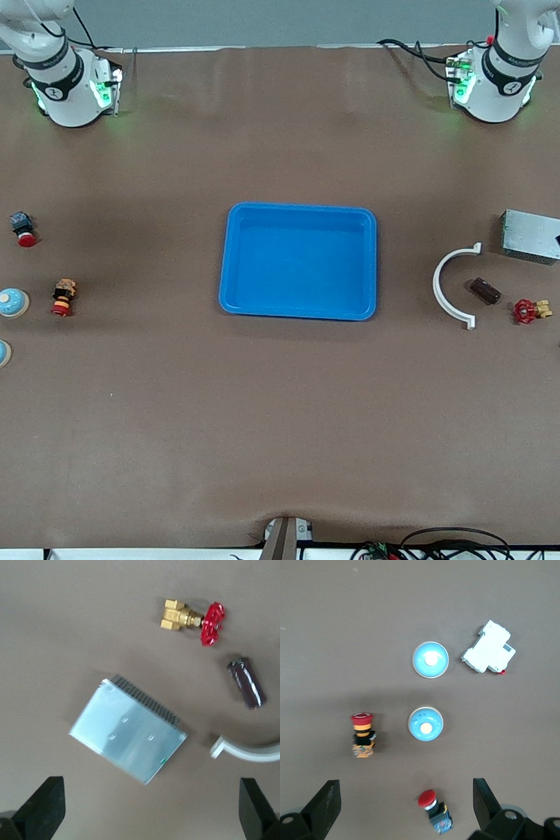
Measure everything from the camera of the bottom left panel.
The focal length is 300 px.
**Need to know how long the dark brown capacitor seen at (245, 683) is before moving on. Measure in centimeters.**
6.7 cm

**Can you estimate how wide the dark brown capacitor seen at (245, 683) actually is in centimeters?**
2.5 cm

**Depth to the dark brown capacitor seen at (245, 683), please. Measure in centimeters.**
37.1 cm

